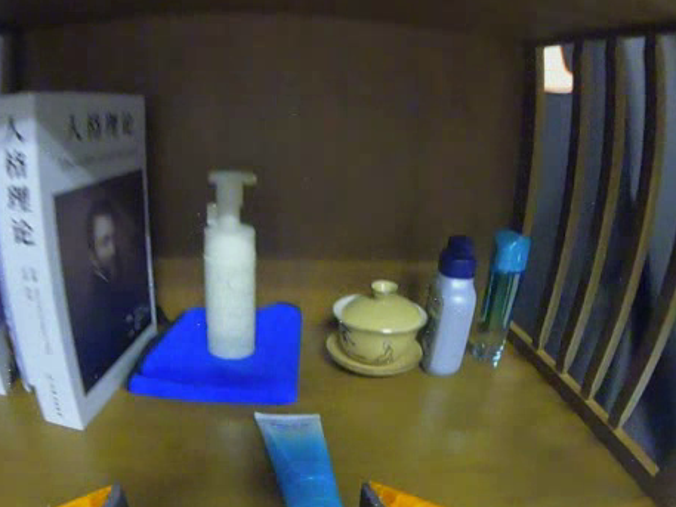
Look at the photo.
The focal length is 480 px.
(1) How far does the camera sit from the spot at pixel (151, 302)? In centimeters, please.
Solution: about 42.9 centimetres
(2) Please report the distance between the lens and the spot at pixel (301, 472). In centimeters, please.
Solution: about 26.1 centimetres
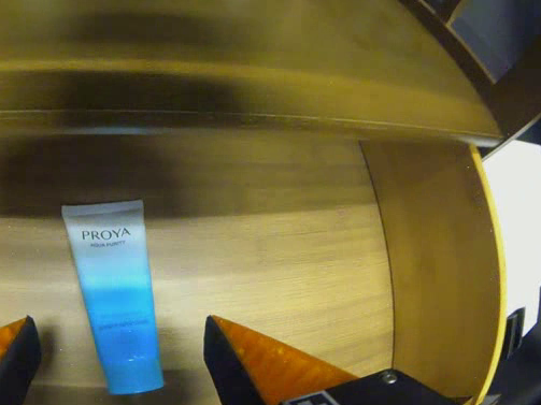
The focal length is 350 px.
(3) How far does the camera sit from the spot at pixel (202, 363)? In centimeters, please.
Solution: about 18.2 centimetres
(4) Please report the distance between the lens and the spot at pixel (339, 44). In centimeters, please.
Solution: about 16.5 centimetres
